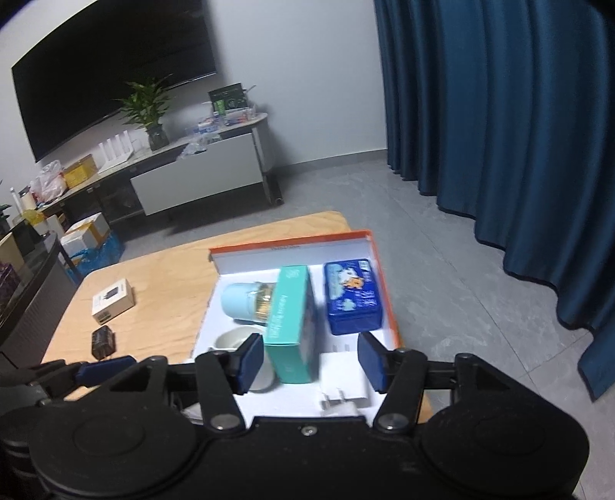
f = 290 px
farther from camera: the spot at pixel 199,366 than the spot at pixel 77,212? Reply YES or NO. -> NO.
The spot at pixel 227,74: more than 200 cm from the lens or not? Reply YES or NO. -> NO.
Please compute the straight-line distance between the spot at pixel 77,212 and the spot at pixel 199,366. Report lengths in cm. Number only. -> 175.6
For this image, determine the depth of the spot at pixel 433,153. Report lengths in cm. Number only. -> 117.1
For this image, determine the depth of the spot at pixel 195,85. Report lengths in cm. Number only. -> 126.1
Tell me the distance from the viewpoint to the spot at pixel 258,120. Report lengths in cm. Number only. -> 118.9
